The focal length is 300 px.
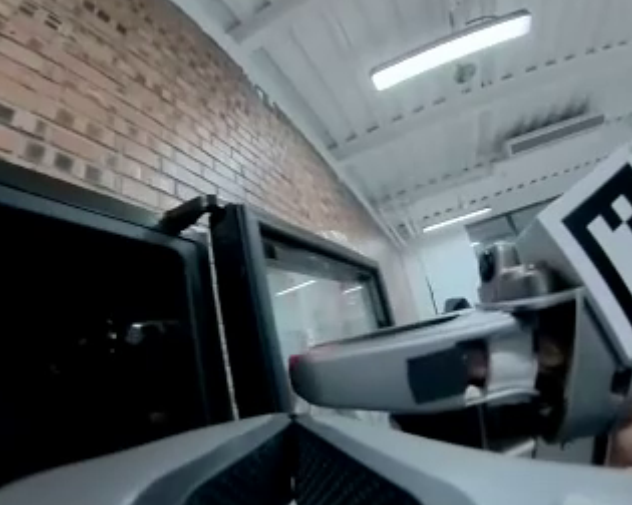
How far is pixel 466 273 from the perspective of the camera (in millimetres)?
4083

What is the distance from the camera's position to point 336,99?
8.343 feet

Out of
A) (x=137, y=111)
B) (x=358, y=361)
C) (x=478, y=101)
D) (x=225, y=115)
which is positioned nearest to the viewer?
(x=358, y=361)

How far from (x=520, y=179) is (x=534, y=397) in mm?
4880

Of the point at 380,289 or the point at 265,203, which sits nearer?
the point at 380,289

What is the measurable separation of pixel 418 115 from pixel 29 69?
123.01 inches

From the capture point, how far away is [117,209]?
210mm

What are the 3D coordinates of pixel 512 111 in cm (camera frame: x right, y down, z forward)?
(223.2, -159.6, 301.6)

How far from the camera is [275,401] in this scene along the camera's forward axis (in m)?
0.21

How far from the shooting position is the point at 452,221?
4.17 m

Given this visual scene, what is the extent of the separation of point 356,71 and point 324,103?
1.334ft

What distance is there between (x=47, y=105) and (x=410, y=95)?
2884 millimetres

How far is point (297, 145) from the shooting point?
6.616ft

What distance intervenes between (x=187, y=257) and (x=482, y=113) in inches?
144.74

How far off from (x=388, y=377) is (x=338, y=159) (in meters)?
3.22

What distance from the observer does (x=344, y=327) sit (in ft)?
1.41

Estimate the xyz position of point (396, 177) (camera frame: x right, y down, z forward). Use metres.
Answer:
(1.066, -0.996, 3.956)

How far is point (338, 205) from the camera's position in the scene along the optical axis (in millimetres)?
2449

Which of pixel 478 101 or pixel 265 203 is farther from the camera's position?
pixel 478 101

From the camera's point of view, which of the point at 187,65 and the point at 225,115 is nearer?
the point at 187,65

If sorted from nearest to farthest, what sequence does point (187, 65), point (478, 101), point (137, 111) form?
1. point (137, 111)
2. point (187, 65)
3. point (478, 101)

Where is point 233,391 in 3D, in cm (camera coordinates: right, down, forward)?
(-6.7, 11.6, 23.0)

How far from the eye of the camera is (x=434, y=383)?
116 mm
